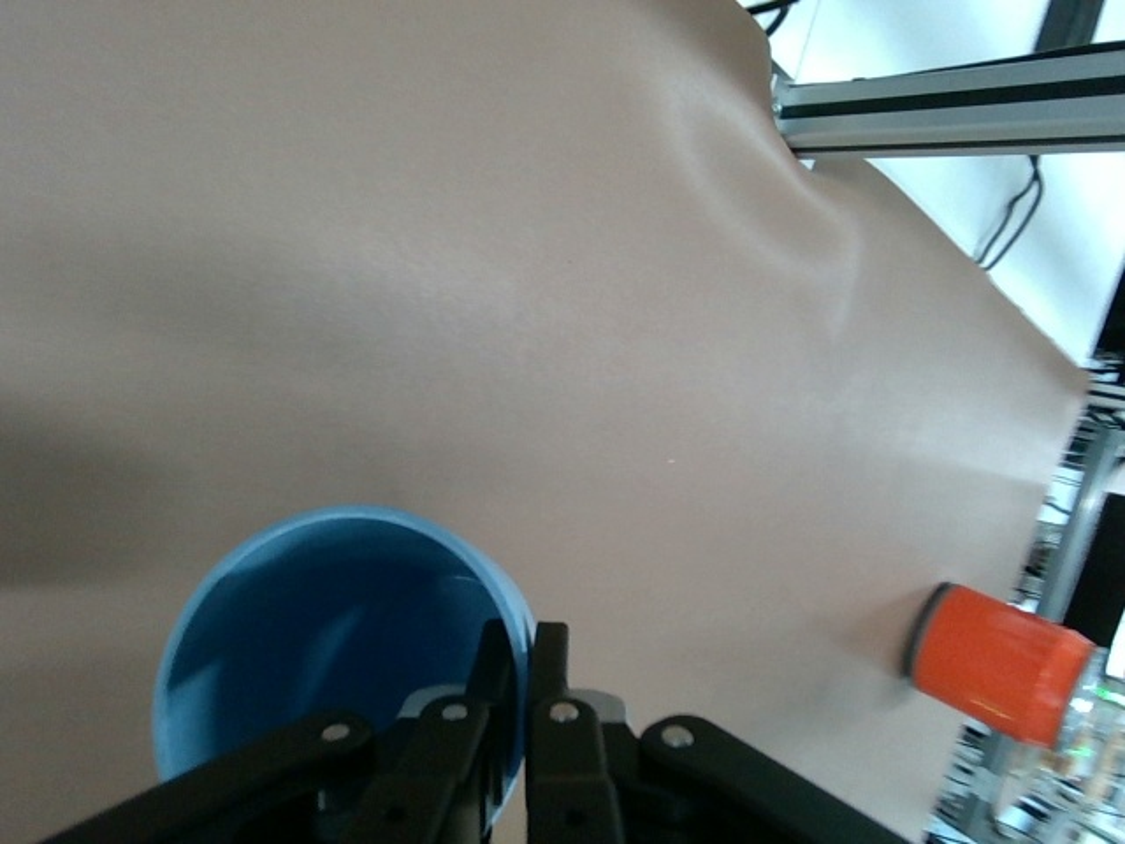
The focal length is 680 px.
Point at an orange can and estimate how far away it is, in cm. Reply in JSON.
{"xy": [994, 660], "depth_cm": 96.5}
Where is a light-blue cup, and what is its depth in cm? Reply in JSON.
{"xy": [348, 607], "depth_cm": 21.2}
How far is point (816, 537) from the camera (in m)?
0.738
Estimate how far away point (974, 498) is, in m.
1.080
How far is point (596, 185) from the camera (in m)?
0.417
